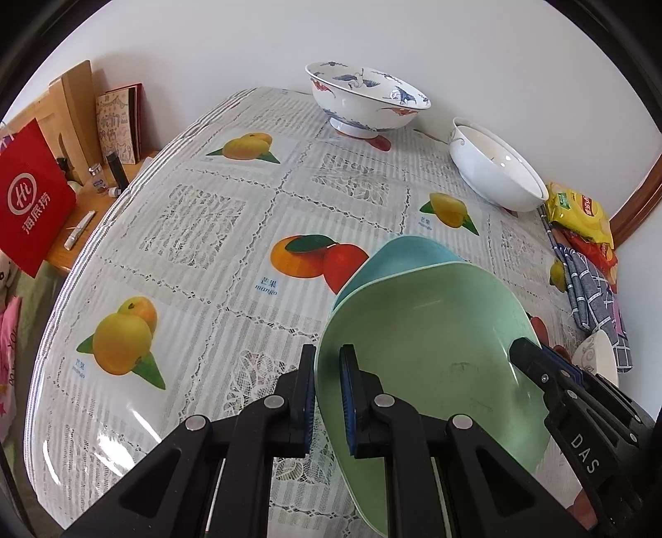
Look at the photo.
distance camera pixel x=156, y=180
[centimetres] I'd say 20.9 cm.
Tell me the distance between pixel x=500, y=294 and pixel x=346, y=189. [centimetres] About 17.8 cm, straight-line.
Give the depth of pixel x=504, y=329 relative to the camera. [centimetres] It's 14.0 cm away.
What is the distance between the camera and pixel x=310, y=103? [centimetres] Estimated at 34.3 cm.
